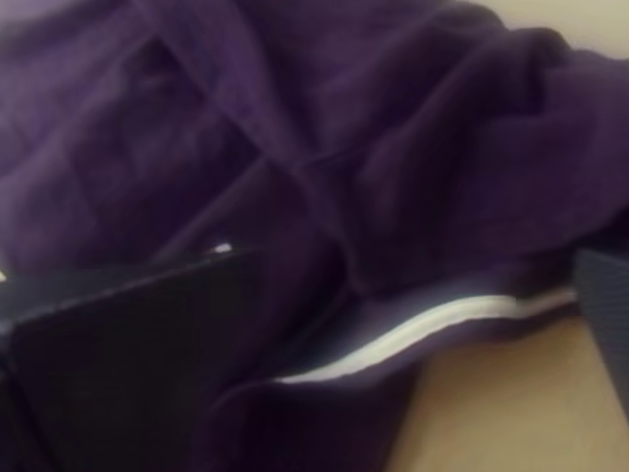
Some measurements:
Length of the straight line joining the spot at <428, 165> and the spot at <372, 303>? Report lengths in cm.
6.2 cm
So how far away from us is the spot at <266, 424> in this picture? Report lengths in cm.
17.7 cm
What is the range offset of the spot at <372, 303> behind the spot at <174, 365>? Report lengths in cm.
11.8 cm
